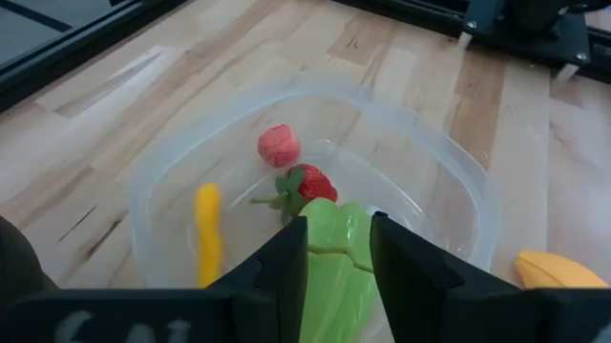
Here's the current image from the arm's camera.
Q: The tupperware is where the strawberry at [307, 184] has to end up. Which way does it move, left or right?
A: Right.
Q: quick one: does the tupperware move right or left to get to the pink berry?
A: Left.
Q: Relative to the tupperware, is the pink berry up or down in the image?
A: Up.
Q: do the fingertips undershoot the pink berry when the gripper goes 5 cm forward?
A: Yes.
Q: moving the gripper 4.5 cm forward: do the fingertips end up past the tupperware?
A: No.
